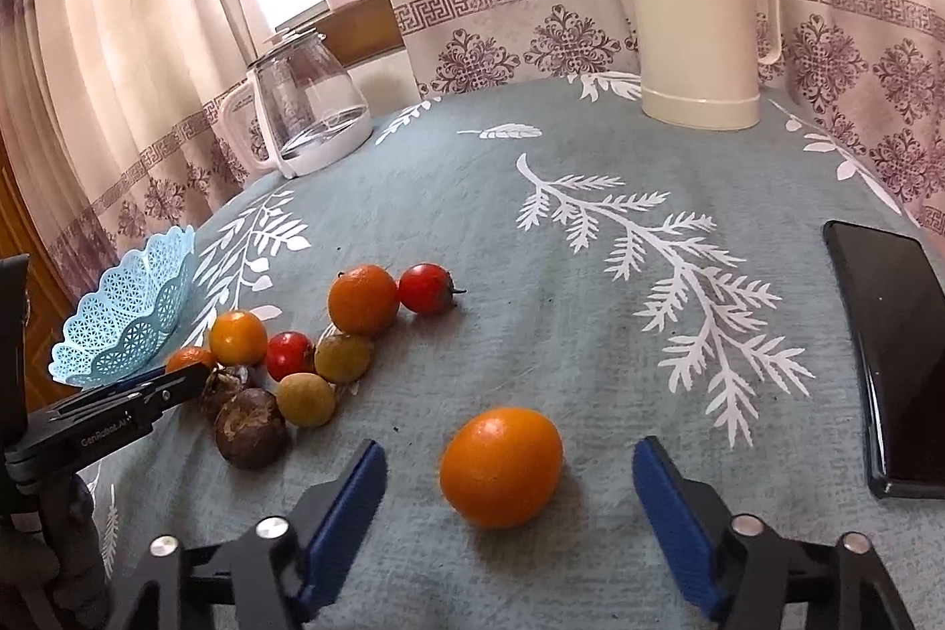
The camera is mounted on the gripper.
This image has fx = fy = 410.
(1) Can you tell whether the orange fruit at pixel column 500, row 468 is broader than 0.018 meters?
(1) No
(2) Yes
Solution: 2
(2) Based on this photo, what's the distance between the cream jug at pixel column 705, row 21 and the orange fruit at pixel column 500, row 468?
(1) 0.369 meters
(2) 0.050 meters
(3) 0.189 meters
(4) 0.097 meters
Solution: 1
(3) Depth comparison between the cream jug at pixel column 705, row 21 and the orange fruit at pixel column 500, row 468: which is farther?
(1) the cream jug
(2) the orange fruit
Solution: 1
